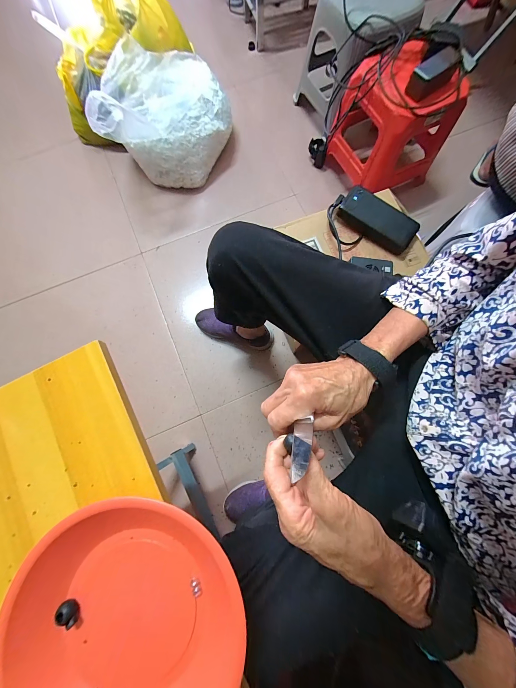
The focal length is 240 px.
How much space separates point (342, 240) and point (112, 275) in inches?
28.99

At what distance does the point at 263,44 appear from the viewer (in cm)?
96.0

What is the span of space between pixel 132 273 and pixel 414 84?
91.2 centimetres

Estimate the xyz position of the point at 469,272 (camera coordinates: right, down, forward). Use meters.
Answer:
(0.233, -0.079, 0.267)

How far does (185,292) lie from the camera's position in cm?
81.9

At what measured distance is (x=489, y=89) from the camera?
0.831 m

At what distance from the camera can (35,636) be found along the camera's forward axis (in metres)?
0.198

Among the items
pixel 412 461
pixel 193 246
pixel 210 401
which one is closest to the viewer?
pixel 412 461

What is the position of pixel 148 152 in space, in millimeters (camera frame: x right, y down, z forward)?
(-348, -612, 773)

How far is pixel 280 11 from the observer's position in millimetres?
913

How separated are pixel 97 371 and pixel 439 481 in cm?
39.3

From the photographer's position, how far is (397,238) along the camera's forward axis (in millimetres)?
464

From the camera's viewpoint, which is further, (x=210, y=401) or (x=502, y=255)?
(x=210, y=401)

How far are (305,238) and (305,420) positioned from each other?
0.395 metres

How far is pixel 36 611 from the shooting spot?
0.202 m

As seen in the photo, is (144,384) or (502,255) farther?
(144,384)

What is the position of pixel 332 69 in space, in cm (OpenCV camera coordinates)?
(20.7, -75.8, 67.1)

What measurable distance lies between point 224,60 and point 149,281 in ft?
3.762

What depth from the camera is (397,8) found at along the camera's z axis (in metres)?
0.629

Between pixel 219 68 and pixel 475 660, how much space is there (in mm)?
1849

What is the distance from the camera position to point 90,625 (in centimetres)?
21.8

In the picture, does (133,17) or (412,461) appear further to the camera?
(133,17)

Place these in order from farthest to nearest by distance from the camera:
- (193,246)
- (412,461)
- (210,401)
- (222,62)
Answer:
(222,62)
(193,246)
(210,401)
(412,461)
